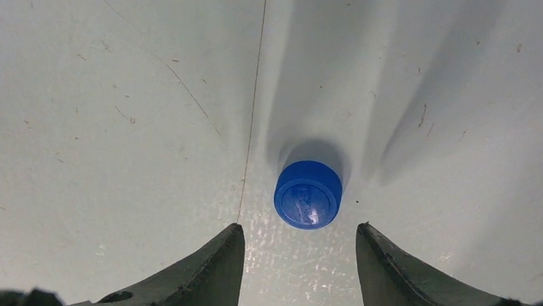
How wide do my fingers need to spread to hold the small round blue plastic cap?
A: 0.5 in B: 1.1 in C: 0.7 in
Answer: B
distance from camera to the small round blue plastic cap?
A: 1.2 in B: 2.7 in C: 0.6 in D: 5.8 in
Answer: D
